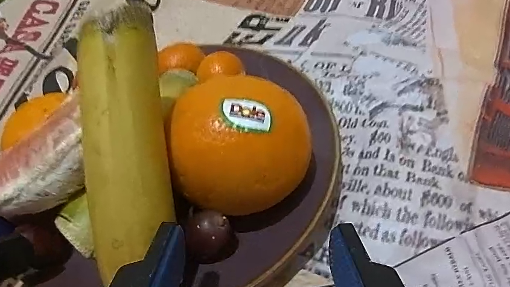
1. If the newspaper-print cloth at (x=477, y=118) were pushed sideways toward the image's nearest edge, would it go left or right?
right
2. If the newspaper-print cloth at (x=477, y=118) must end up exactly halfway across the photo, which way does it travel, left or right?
left
